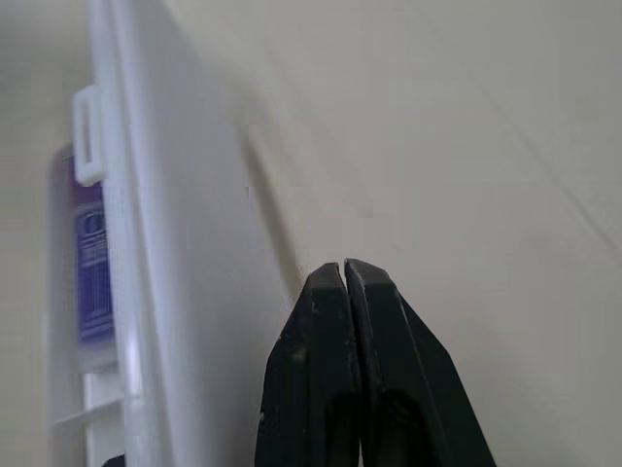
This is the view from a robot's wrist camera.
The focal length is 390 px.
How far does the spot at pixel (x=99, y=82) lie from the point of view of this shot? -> Looking through the camera, the spot at pixel (x=99, y=82) is about 11.3 centimeters away.
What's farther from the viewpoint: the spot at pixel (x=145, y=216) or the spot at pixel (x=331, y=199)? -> Of the spot at pixel (x=145, y=216) and the spot at pixel (x=331, y=199), the more distant from the viewpoint is the spot at pixel (x=331, y=199).
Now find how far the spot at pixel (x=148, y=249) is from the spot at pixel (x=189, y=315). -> The spot at pixel (x=189, y=315) and the spot at pixel (x=148, y=249) are 1.8 centimeters apart.
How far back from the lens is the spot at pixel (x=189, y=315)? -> The spot at pixel (x=189, y=315) appears at a camera distance of 8.5 centimeters.
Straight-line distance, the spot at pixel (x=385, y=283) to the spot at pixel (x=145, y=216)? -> The spot at pixel (x=385, y=283) and the spot at pixel (x=145, y=216) sit about 5.8 centimeters from each other.
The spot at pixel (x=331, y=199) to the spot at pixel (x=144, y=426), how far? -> The straight-line distance between the spot at pixel (x=331, y=199) and the spot at pixel (x=144, y=426) is 15.8 centimeters.
